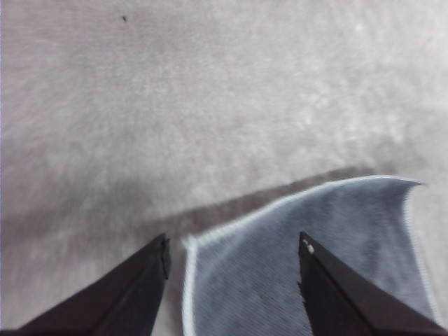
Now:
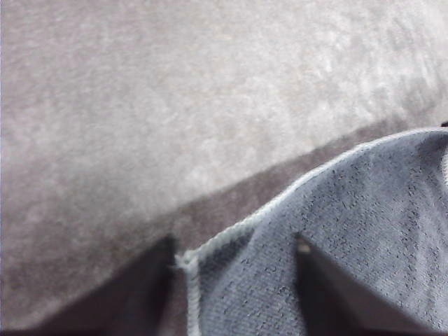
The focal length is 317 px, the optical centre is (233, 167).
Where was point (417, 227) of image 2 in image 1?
[377, 257]
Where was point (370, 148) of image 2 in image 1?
[338, 186]
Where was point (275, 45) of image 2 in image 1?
[267, 101]
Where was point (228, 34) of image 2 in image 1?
[233, 91]
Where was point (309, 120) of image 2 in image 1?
[289, 160]
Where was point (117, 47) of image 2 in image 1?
[154, 96]
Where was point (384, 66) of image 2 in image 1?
[356, 124]
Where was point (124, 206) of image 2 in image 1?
[147, 205]
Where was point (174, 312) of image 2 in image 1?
[174, 288]
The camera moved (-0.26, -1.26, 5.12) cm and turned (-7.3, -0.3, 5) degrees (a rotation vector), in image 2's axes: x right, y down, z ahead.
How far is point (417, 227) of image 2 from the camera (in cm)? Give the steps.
In image 1: (377, 257)
Lens distortion: small
Corrected for the turn = (377, 257) rotated by (7.3, 0.3, -5) degrees = (381, 202)
Parallax in x = 381 - 417 = -36 px
Pixels from centre = 381 - 233 = 148 px
Depth = (focal length * move right - pixels from centre * move ahead) / parallax = (317 * (-0.26) - 148 * 5.12) / (-36) = (-82.42 - 757.76) / (-36) = -840.18 / (-36) = 23.3 cm
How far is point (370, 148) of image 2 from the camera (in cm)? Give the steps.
In image 1: (338, 186)
Lens distortion: small
Corrected for the turn = (338, 186) rotated by (7.3, 0.3, -5) degrees = (340, 136)
Parallax in x = 340 - 370 = -30 px
Pixels from centre = 340 - 233 = 107 px
Depth = (focal length * move right - pixels from centre * move ahead) / parallax = (317 * (-0.26) - 107 * 5.12) / (-30) = (-82.42 - 547.84) / (-30) = -630.26 / (-30) = 21.0 cm
